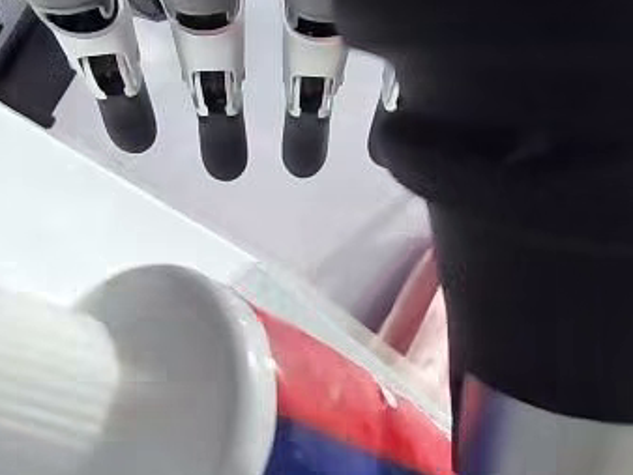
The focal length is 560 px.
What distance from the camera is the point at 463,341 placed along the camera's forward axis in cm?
6.6

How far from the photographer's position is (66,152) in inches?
14.33

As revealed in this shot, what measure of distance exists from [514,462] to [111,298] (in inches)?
2.07

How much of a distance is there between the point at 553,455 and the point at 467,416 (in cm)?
1.1

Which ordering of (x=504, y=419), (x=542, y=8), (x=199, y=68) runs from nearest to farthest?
(x=542, y=8) < (x=504, y=419) < (x=199, y=68)

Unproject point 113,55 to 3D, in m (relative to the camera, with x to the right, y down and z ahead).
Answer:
(-0.051, -0.046, 0.145)

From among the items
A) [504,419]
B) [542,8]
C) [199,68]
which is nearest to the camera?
[542,8]

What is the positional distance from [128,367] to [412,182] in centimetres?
3.8

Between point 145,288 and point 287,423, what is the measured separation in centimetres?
2.4

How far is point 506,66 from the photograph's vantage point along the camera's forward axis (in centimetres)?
4.8

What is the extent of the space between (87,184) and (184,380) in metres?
0.34

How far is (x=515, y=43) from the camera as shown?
0.05 meters

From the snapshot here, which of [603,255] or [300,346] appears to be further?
[300,346]

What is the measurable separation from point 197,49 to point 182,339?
0.381ft

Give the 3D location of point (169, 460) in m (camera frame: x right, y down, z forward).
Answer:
(-0.016, 0.024, 0.060)

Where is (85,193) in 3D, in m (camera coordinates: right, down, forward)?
(-0.152, -0.029, 0.374)

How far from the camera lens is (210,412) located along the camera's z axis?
6.0cm

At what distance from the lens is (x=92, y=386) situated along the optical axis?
60 mm

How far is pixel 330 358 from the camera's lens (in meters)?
0.08

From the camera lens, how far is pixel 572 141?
0.158 feet

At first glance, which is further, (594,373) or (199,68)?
(199,68)

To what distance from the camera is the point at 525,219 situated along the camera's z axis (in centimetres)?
5.2

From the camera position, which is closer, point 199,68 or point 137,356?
point 137,356
